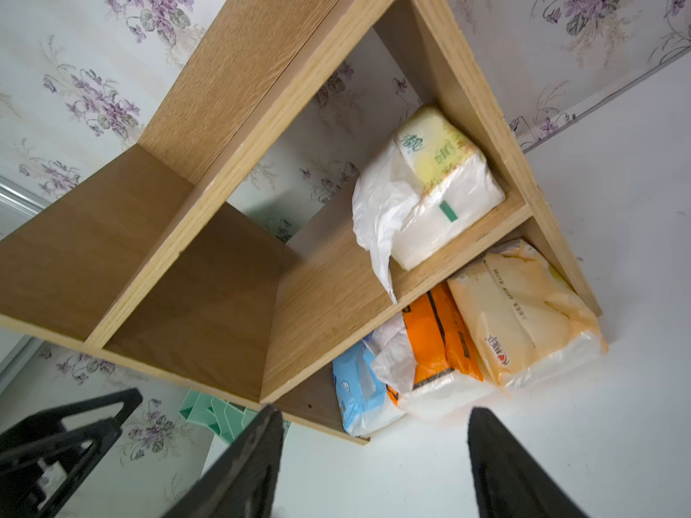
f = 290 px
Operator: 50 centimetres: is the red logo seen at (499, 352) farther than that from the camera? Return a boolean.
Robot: False
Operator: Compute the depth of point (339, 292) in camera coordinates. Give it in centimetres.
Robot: 29.7
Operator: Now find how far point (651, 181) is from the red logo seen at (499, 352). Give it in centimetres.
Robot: 25.1
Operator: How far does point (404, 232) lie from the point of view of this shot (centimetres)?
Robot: 21.2
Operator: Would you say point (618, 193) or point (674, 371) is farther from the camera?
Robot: point (618, 193)
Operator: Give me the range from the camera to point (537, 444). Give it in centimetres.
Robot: 25.3
